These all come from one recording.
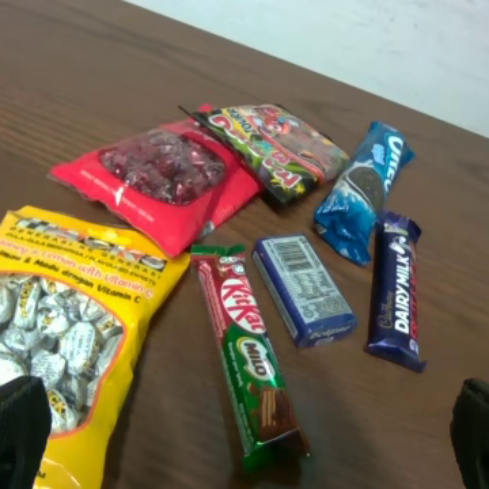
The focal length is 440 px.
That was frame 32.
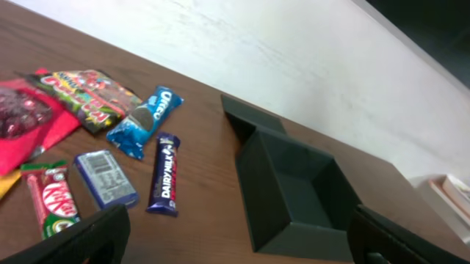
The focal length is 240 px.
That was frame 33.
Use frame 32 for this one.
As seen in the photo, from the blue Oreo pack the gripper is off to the left.
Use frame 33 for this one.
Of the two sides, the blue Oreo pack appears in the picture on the left.
